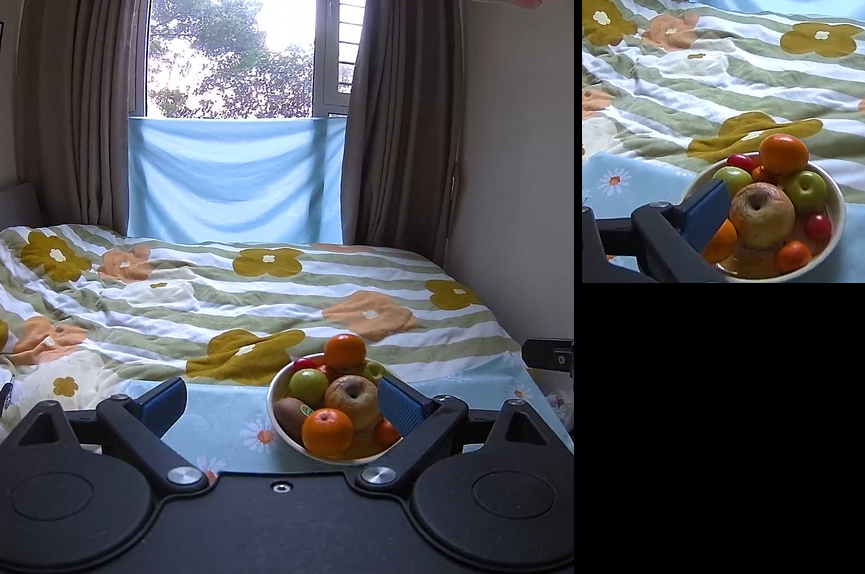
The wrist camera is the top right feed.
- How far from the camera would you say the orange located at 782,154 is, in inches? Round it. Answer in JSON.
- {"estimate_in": 17}
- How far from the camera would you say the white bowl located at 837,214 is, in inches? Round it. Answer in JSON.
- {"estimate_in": 16}
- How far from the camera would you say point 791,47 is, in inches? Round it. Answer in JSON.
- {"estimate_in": 45}
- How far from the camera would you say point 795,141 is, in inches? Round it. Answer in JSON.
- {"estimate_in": 17}
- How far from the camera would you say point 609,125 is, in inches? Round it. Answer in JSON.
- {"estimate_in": 38}
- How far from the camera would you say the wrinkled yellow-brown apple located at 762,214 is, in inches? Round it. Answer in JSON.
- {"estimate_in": 15}
